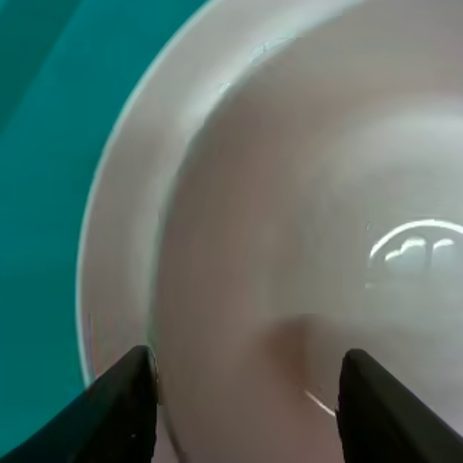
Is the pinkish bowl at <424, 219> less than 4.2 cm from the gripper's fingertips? No
